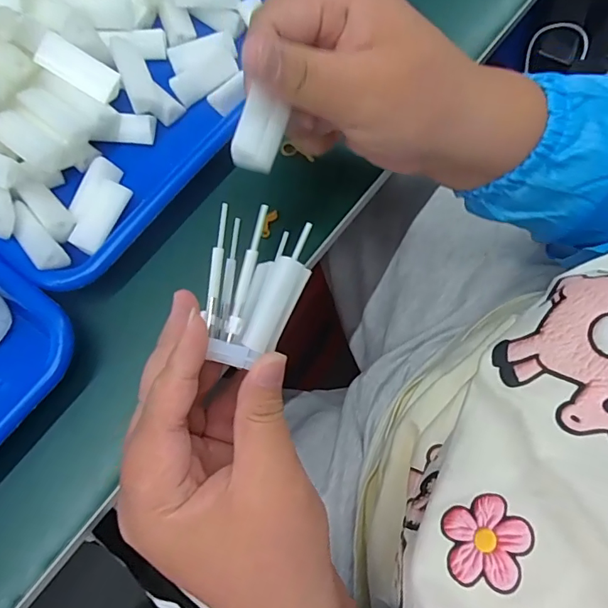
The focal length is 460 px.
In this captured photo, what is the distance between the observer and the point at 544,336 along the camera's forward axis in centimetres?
21.0

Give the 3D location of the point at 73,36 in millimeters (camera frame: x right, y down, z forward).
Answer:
(-135, -157, 270)

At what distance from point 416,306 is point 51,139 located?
319 mm

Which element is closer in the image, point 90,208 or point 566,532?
point 566,532

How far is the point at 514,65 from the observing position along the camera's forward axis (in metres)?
0.617

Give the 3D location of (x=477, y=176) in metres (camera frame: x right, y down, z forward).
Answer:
(0.101, -0.074, 0.268)

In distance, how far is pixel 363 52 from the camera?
205 millimetres

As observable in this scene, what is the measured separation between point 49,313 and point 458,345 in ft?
0.911

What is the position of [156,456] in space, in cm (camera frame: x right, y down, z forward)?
(-5.9, 6.1, 18.4)

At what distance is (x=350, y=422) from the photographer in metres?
0.408

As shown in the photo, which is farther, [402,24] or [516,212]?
[516,212]

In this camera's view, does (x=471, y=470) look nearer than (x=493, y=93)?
Yes

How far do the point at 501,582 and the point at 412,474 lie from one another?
0.117 metres

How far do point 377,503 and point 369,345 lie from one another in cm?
19.7

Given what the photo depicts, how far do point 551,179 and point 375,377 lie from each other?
0.231m

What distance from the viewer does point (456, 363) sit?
33.1 cm

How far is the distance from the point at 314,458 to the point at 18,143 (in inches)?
11.82

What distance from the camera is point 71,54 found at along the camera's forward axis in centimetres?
27.3

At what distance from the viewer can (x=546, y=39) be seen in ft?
2.009

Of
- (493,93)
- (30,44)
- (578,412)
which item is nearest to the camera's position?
(578,412)

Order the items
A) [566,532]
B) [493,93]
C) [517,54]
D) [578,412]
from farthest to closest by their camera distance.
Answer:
[517,54]
[493,93]
[578,412]
[566,532]

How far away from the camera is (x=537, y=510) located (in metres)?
0.182

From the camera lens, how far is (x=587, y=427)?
191mm
